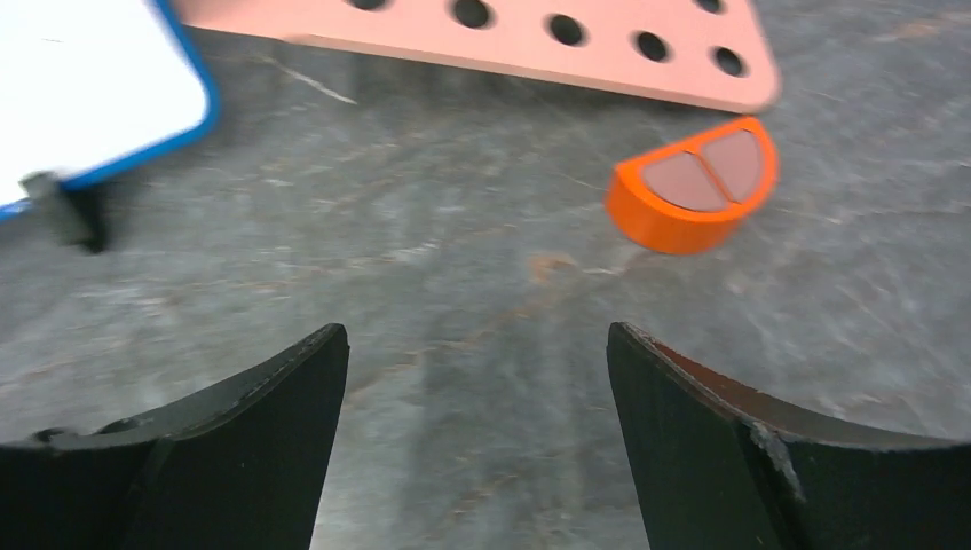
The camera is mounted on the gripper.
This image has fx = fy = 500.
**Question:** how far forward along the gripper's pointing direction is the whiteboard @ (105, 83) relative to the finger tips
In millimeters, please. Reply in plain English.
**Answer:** Along the tool axis, the whiteboard @ (105, 83) sits beyond the tool tip by 113mm.

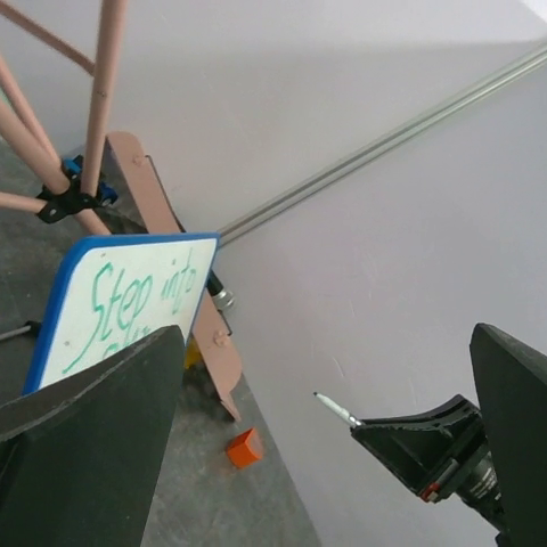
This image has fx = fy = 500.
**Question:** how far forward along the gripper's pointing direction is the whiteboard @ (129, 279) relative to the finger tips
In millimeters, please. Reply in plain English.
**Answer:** Along the tool axis, the whiteboard @ (129, 279) sits beyond the tool tip by 114mm.

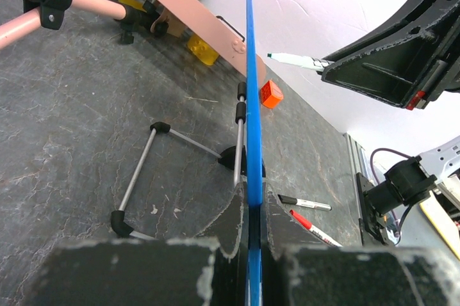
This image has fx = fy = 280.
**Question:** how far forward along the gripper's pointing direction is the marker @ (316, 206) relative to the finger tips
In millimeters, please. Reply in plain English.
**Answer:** Along the tool axis, the marker @ (316, 206) sits beyond the tool tip by 154mm.

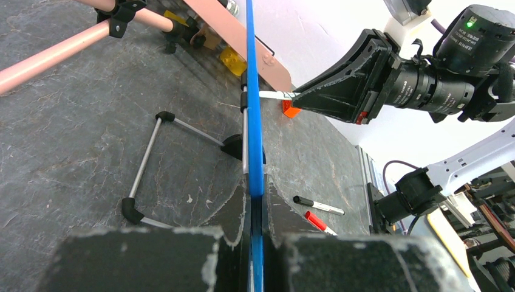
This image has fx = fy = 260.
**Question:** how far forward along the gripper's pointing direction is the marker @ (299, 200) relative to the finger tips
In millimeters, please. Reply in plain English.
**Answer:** Along the tool axis, the marker @ (299, 200) sits beyond the tool tip by 125mm.

